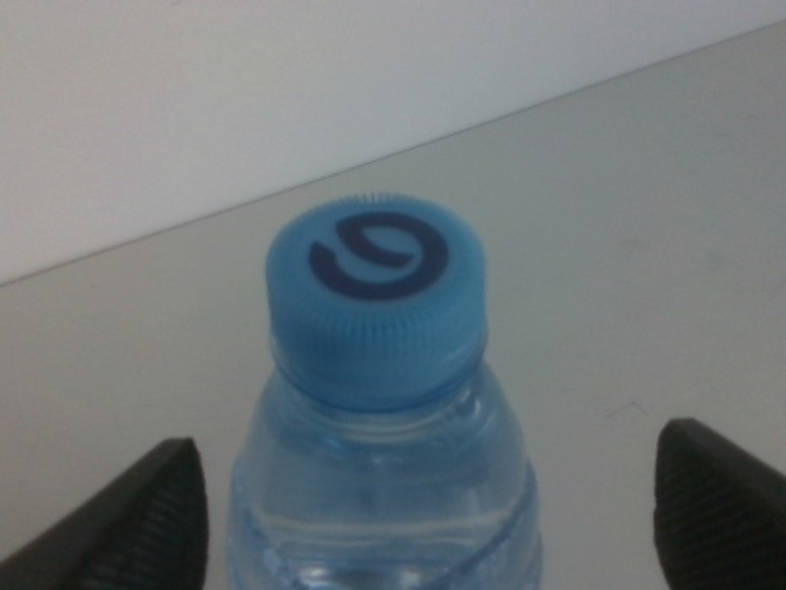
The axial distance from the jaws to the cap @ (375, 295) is 22.7 centimetres.
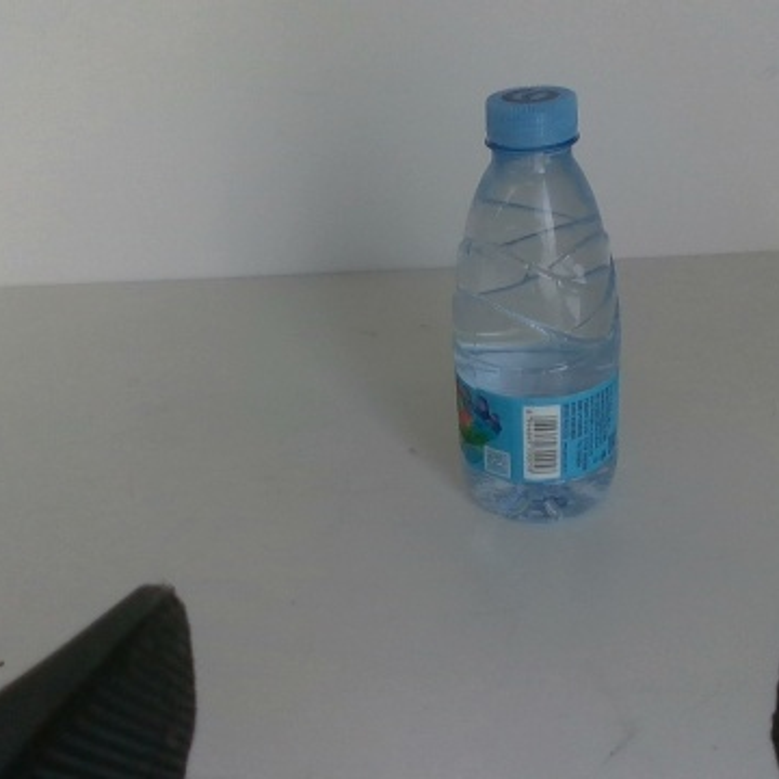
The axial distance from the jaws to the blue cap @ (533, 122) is 23.2 centimetres.
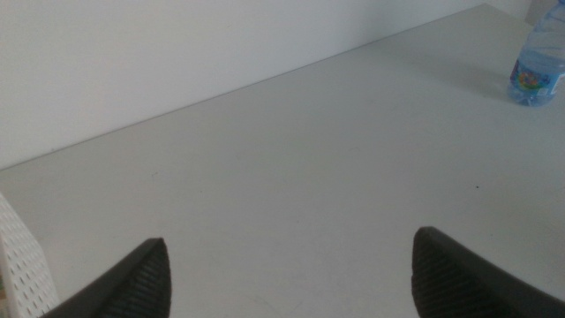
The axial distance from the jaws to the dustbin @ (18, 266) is 19.5 centimetres.
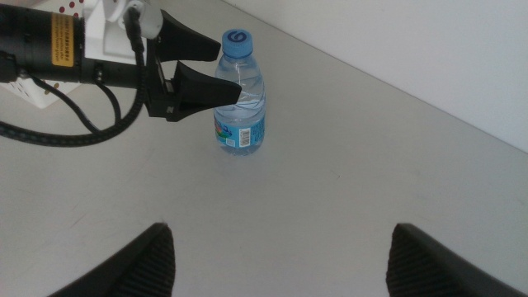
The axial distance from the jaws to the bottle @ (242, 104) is 30.6 centimetres.
